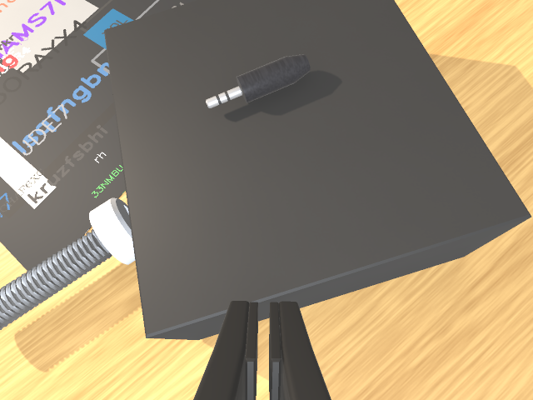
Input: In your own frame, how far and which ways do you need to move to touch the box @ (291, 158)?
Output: Approximately 10 mm right, 40 mm up and 39 mm forward.
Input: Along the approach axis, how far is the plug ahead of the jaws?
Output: About 51 mm.
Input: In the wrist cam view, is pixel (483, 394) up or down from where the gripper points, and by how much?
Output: Approximately 50 mm down.
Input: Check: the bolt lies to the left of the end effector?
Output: Yes.
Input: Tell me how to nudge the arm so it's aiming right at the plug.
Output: You'd go 0 mm right and 66 mm up.
